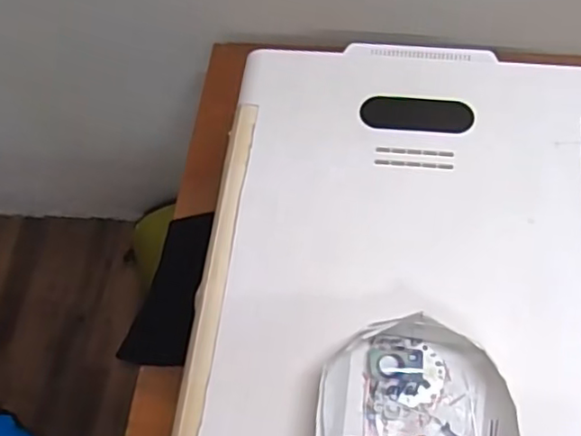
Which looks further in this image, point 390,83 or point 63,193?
point 63,193

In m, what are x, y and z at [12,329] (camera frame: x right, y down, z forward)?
(-0.727, 0.293, 1.660)

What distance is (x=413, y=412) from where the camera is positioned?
0.53 m

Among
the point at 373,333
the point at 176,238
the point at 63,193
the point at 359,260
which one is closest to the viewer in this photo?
the point at 373,333

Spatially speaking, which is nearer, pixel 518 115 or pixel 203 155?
pixel 518 115

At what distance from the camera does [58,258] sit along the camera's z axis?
173.2cm

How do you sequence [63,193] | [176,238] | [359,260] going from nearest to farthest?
1. [359,260]
2. [176,238]
3. [63,193]

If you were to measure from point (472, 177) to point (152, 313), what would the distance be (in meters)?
0.42

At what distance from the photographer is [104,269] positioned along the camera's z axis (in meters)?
1.69

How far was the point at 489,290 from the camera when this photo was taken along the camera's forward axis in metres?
0.57

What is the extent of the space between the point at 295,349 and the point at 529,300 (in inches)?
8.76

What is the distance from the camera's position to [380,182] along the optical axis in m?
0.64

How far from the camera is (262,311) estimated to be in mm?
599

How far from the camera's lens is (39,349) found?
1618 mm

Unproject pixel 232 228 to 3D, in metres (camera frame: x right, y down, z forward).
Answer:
(-0.058, 0.011, 0.640)

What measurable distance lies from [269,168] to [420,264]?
0.19 metres

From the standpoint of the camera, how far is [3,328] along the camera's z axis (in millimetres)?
1666

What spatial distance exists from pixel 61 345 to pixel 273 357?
118.7cm

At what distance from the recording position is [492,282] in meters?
0.57

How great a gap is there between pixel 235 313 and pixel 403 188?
213 millimetres

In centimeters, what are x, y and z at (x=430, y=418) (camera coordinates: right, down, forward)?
(12.2, 17.5, 53.2)

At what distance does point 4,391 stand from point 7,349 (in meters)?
0.11

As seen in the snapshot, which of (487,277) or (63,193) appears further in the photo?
(63,193)
